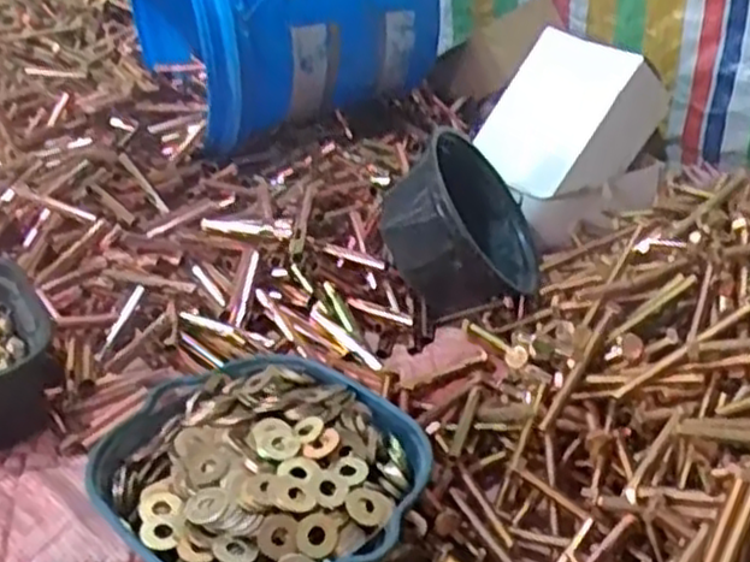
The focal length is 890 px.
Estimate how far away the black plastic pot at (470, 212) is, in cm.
82.0
